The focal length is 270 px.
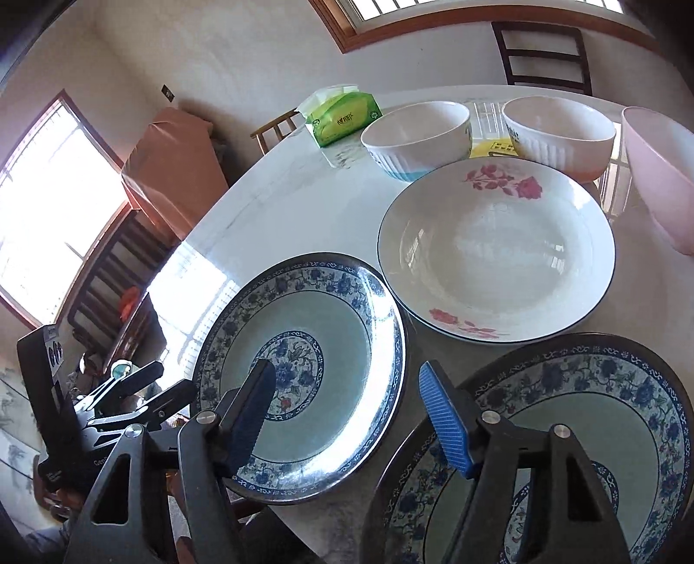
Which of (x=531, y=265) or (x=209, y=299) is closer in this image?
(x=531, y=265)

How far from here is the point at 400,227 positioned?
0.183 meters

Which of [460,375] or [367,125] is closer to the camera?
[460,375]

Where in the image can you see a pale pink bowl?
(654,181)

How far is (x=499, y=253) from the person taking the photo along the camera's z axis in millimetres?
161

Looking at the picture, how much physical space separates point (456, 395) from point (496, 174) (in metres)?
0.181

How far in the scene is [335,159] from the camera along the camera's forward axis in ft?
1.197

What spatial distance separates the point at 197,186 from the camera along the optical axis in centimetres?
171.2

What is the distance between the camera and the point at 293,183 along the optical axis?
0.379 meters

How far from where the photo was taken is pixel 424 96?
39.6 centimetres

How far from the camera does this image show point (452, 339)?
0.479 feet

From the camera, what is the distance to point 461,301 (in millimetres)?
156

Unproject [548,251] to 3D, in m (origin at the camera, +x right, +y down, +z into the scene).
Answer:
(0.138, -0.030, 0.142)

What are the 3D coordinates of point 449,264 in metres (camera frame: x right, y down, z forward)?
(0.072, -0.021, 0.175)

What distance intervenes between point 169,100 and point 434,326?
2895mm

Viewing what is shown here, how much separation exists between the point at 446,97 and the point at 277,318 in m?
0.467

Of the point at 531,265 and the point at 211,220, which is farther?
the point at 211,220

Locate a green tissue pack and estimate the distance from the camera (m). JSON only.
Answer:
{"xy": [342, 116], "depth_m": 0.373}

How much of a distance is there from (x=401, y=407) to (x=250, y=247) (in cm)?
27.0
